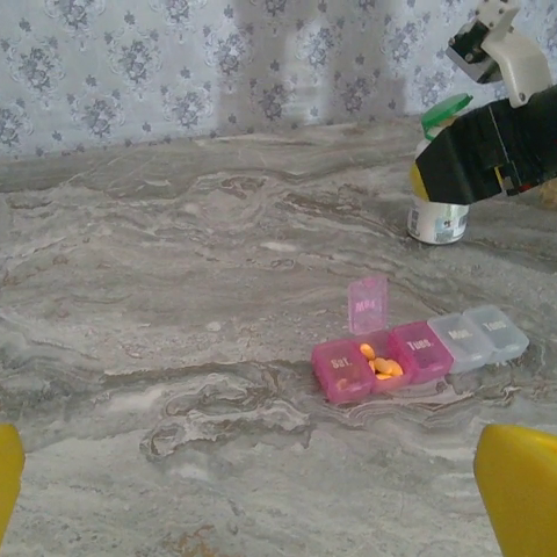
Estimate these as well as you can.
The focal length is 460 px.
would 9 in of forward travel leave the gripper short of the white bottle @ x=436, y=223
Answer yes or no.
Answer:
yes
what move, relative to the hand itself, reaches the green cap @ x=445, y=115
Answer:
The three-part move needed to put the fingertips on the green cap @ x=445, y=115 is 6.2 in right, 1.3 in up and 12.4 in forward.
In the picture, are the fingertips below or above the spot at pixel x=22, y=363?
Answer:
The fingertips appear below the spot at pixel x=22, y=363 in the picture.
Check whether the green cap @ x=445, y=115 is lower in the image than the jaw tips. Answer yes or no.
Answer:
No.
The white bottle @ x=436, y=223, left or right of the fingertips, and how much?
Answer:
Lining my fingers up with the white bottle @ x=436, y=223 takes a sideways move of 6.6 in right.
